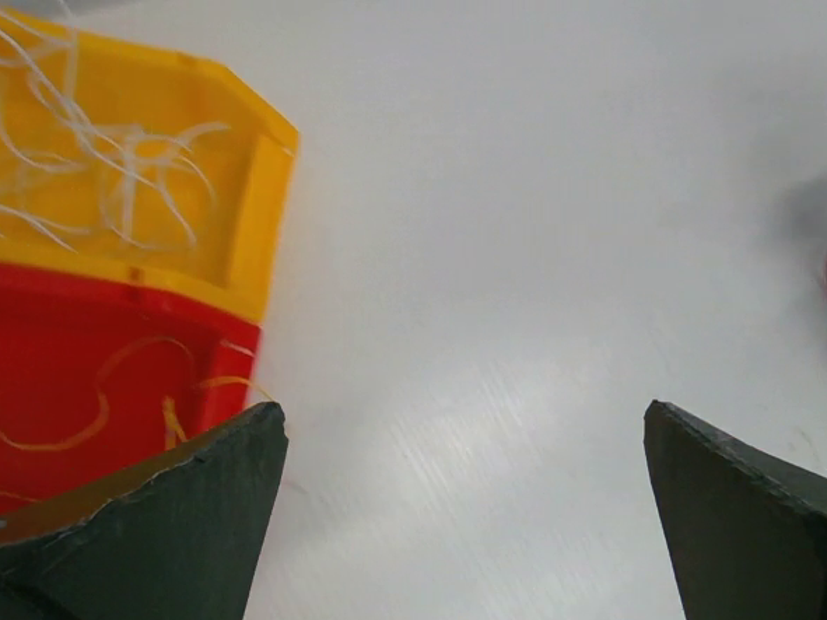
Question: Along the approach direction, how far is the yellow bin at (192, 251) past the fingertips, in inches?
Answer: About 7 inches.

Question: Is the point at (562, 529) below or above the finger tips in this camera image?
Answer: Below.

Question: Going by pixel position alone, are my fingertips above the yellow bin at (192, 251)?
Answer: No.

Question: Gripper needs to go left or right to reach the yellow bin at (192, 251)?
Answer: Left.

